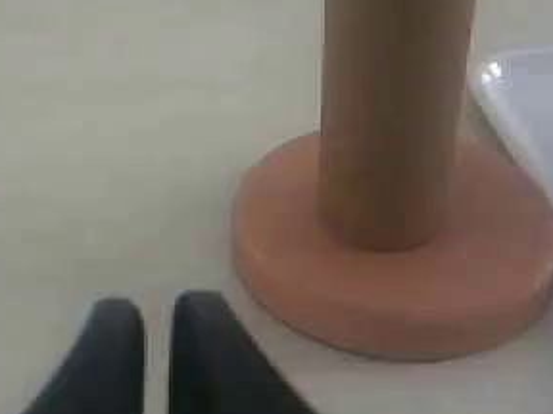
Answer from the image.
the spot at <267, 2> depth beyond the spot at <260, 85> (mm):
78
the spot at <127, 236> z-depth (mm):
414
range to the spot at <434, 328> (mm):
353
